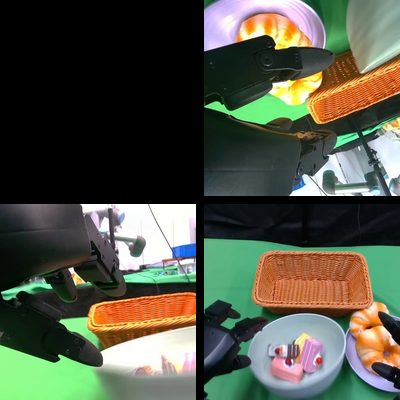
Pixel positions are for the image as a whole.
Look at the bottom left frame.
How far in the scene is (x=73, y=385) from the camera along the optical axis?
0.895 ft

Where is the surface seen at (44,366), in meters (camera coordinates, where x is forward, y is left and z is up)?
(0.336, 0.114, -0.137)

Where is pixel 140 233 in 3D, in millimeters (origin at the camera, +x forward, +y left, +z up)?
(2005, -534, 857)

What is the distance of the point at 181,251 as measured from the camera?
0.984m

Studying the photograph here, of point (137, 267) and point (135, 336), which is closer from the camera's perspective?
point (135, 336)

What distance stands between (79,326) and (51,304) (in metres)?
0.459

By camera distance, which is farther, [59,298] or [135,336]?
[59,298]

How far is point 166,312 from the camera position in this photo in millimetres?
441

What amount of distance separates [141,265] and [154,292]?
1.211 metres

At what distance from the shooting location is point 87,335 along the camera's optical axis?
462 mm

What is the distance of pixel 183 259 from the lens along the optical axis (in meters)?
1.001

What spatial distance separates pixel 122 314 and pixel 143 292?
1.641ft

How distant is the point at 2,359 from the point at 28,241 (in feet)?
1.385

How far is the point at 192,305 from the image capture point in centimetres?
42.3

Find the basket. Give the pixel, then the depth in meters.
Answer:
(158, 312), 0.444 meters

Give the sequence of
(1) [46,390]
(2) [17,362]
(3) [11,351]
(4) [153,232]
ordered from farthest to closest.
(4) [153,232] → (3) [11,351] → (2) [17,362] → (1) [46,390]

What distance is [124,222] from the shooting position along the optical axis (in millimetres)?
1976

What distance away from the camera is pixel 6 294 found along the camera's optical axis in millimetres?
960
